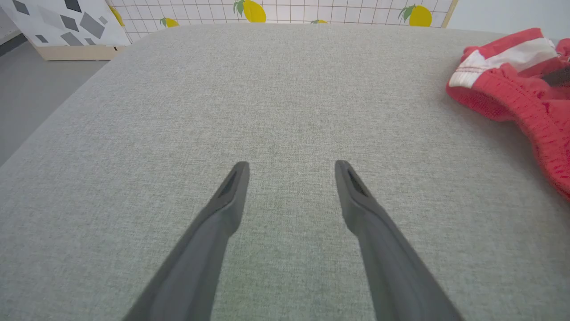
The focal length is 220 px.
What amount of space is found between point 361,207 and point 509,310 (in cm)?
11.6

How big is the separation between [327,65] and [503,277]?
0.225 meters

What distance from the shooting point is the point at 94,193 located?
0.527 feet

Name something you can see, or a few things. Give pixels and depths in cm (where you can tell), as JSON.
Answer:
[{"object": "shorts", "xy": [511, 84], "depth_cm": 15.0}, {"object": "lemon-patterned panel", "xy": [253, 9]}]

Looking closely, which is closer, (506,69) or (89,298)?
(89,298)

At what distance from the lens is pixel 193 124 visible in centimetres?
19.8

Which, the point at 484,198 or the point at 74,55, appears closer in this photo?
the point at 484,198

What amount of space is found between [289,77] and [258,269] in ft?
0.603

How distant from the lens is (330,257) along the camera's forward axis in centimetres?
12.7

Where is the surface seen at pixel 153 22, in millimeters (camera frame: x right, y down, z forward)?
(-527, -518, 851)

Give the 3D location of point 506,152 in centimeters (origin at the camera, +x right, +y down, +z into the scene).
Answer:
(17.1, 0.0, 16.2)

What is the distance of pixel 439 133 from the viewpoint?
17.5cm

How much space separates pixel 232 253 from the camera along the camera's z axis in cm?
13.2

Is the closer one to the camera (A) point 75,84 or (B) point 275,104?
(B) point 275,104

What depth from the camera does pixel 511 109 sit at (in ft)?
0.481

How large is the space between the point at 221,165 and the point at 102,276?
0.100m

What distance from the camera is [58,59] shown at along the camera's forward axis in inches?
41.46

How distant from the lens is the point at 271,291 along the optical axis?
0.391ft
